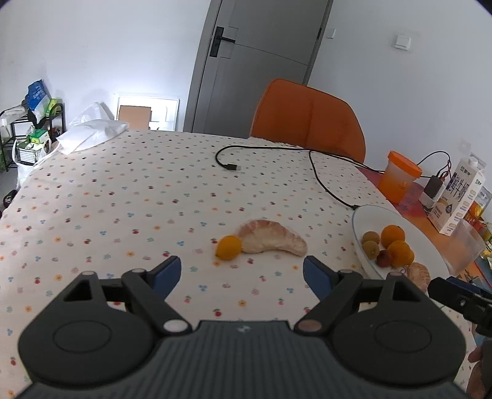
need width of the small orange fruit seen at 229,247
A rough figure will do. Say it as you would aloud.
one inch

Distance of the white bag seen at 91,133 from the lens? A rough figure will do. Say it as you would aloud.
thirteen inches

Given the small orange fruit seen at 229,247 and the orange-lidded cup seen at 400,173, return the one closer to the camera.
the small orange fruit

